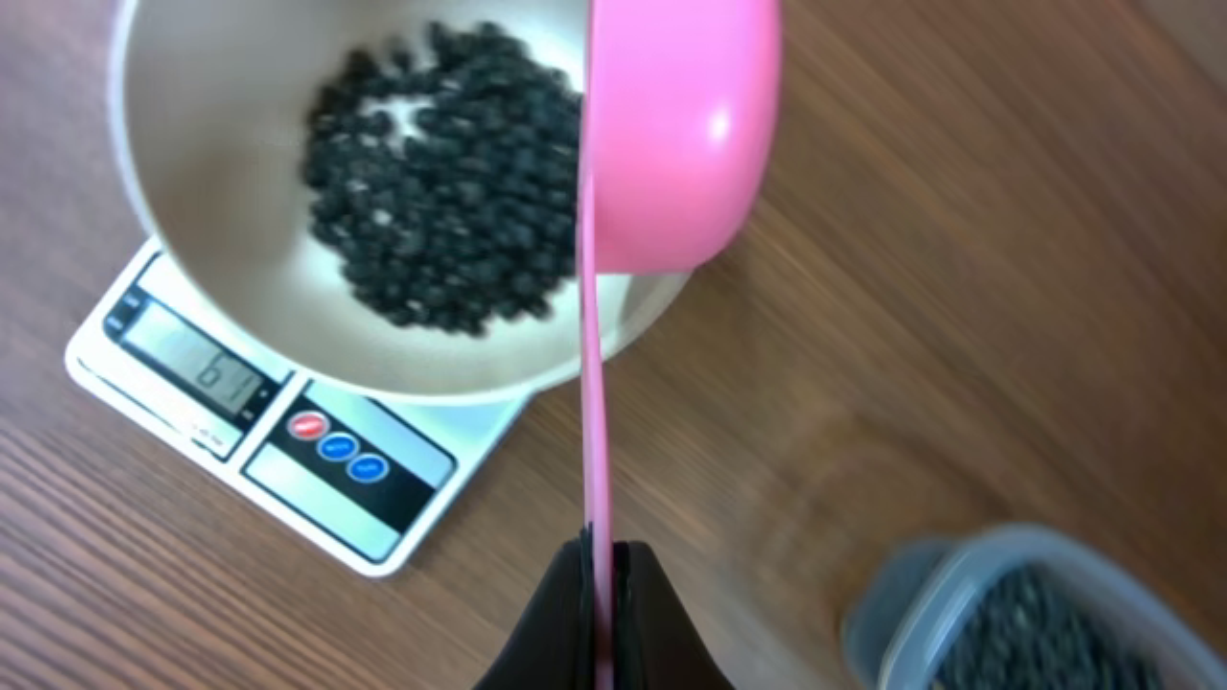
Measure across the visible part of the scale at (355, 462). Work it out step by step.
Physical span ≈ 15.2 cm
Edges: (123, 272), (456, 494)
Span in pixels = √((456 - 123)² + (494 - 272)²) = 400 px
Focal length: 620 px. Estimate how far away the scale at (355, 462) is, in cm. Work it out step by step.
Depth = focal length × physical span / span in pixels = 620 × 15.2 / 400 = 23.6 cm
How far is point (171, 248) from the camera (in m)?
0.162
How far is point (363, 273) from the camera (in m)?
0.225
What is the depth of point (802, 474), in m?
0.303
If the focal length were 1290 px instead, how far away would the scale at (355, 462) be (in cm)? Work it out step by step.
Depth = focal length × physical span / span in pixels = 1290 × 15.2 / 400 = 49.0 cm
